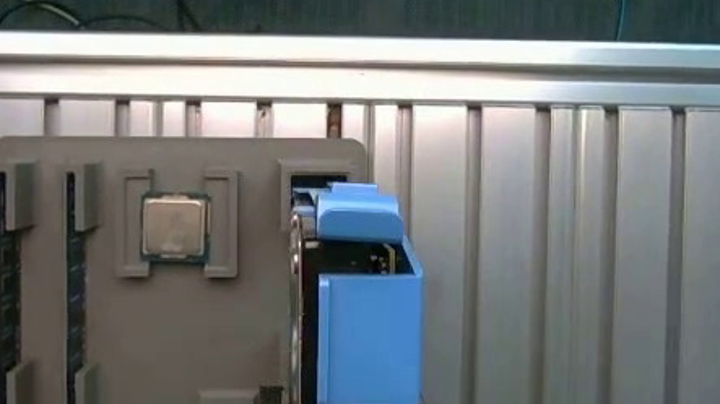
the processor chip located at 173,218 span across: 36 millimeters.
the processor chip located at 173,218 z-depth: 342 millimeters.
